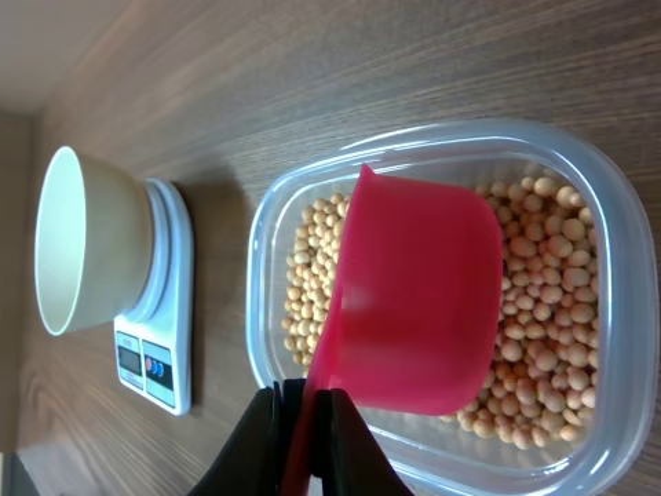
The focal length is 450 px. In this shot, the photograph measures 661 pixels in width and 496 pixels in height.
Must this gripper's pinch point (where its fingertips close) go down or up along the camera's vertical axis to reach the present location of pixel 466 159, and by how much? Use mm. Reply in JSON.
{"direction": "up", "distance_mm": 65}

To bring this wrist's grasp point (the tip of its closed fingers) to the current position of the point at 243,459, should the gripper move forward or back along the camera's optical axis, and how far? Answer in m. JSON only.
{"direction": "back", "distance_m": 0.031}

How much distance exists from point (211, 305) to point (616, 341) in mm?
325

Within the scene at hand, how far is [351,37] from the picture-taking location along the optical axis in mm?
281

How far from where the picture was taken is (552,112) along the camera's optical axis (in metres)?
0.196

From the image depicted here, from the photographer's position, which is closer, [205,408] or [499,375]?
[499,375]

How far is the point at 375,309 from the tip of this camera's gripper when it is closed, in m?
0.041

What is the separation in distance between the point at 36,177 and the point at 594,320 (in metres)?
1.083

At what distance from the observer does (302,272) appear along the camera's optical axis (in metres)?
0.228

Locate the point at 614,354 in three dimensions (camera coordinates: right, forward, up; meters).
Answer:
(0.070, 0.114, -0.026)

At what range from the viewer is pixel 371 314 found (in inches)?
5.02

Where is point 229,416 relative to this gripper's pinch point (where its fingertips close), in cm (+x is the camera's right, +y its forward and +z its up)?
(-7.7, 26.6, -10.3)

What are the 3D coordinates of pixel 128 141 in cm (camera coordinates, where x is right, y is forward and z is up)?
(-25.3, 54.3, 13.4)

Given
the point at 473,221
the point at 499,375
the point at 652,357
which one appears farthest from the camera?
the point at 499,375

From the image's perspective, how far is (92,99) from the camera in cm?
65.7

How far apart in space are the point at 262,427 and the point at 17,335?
117.5cm

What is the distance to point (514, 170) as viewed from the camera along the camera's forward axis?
159 mm

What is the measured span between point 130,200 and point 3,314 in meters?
0.854

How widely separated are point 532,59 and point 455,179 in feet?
0.244

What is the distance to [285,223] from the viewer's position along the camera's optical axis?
221 millimetres

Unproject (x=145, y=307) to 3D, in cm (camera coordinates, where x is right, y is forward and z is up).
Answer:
(-16.8, 39.4, -5.4)

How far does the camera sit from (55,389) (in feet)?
2.459

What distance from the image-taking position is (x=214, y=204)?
1.286 feet

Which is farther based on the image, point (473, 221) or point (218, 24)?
point (218, 24)

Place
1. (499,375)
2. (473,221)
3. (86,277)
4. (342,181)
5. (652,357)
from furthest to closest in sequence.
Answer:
1. (86,277)
2. (342,181)
3. (499,375)
4. (473,221)
5. (652,357)

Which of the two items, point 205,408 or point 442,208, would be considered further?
point 205,408

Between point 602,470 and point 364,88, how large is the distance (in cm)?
22.4
